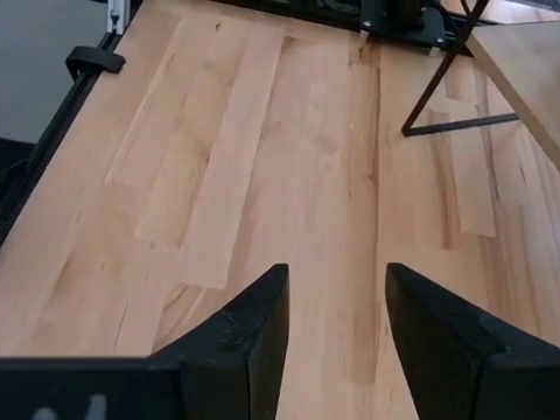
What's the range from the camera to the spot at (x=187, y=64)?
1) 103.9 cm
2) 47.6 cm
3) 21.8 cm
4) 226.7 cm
2
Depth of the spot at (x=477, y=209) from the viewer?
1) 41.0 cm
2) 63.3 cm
1
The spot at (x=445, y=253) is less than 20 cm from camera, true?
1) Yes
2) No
2
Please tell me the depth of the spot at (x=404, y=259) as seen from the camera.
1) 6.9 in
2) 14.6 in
2
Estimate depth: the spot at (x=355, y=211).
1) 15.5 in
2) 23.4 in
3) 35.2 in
1
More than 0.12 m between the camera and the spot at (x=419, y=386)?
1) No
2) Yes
1
